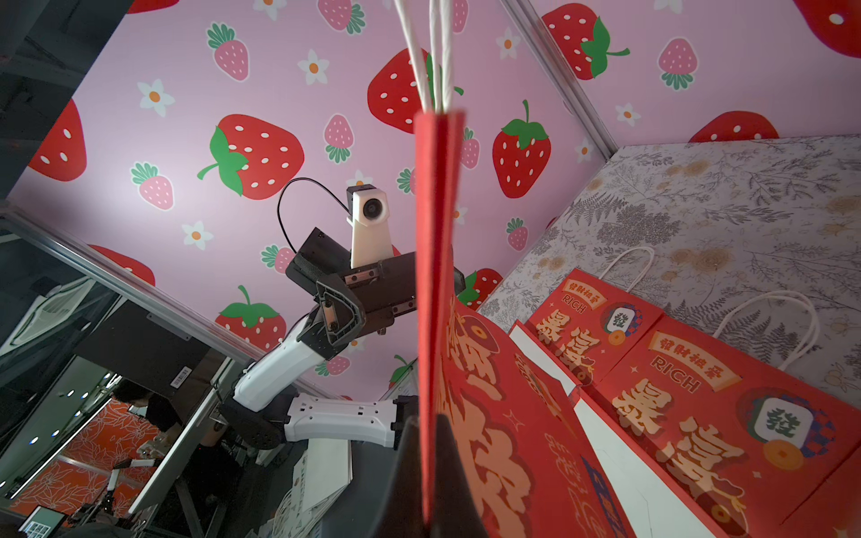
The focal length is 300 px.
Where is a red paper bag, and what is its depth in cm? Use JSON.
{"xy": [590, 322], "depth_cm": 55.2}
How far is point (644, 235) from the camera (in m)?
0.582
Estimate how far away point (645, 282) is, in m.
0.525
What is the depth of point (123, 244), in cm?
66.4
